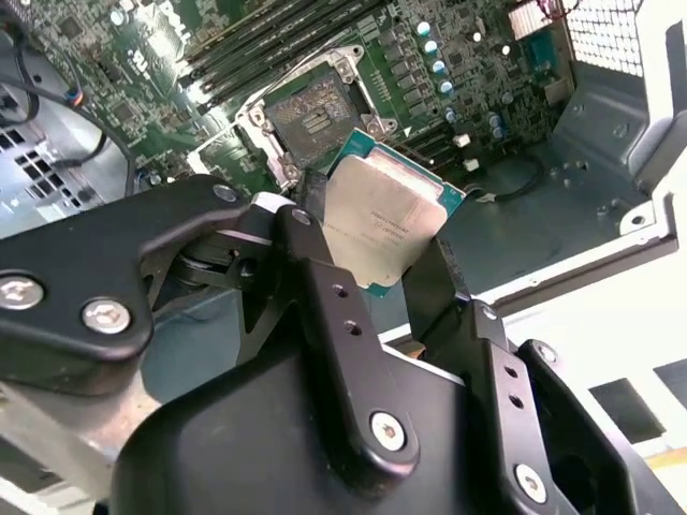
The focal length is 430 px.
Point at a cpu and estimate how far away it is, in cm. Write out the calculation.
Pixel: (389, 215)
Edge pixels: (327, 182), (424, 247)
Size in the image = sqrt((424 - 327)^2 + (247 - 182)^2) = 117 px
Physical size ≈ 4.0 cm
Distance from the camera = focal length * physical size / size in the image = 430 * 4.0 / 117 = 14.7 cm
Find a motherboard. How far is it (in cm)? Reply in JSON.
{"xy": [451, 64], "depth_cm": 29.0}
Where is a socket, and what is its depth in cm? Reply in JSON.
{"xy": [312, 113], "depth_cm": 30.6}
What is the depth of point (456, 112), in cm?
30.5
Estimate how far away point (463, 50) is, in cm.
28.6
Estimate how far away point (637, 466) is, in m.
0.083
